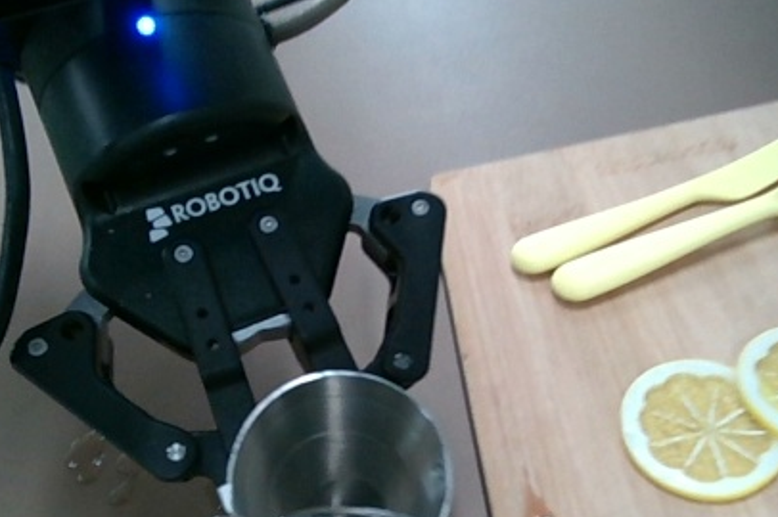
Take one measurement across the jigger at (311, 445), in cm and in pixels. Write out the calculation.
Real size ≈ 5.1 cm
Endpoints: (234, 443), (444, 450)
Size in pixels = sqrt((444 - 234)^2 + (450 - 443)^2) = 210 px
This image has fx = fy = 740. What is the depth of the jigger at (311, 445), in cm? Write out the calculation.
Distance = focal length * real size / size in pixels = 740 * 5.1 / 210 = 18.0 cm
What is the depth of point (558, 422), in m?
0.288
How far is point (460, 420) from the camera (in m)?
0.319
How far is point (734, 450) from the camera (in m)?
0.262
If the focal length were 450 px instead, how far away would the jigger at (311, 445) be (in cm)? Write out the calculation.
Distance = focal length * real size / size in pixels = 450 * 5.1 / 210 = 10.9 cm
